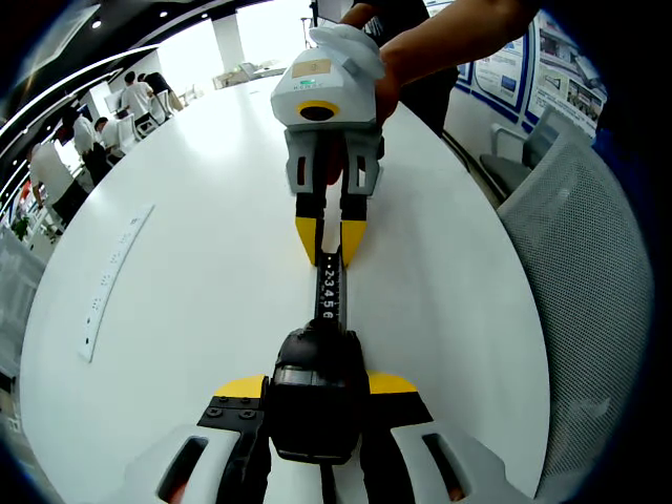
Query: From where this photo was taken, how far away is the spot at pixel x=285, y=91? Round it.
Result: Approx. 4 inches
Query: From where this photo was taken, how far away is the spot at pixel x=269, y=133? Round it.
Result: Approx. 16 inches
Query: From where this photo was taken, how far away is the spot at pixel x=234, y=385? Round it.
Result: Approx. 3 inches
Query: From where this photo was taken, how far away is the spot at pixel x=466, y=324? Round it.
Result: Approx. 7 inches
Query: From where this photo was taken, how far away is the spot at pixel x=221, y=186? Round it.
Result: Approx. 12 inches
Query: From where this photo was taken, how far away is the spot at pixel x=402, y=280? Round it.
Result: Approx. 8 inches
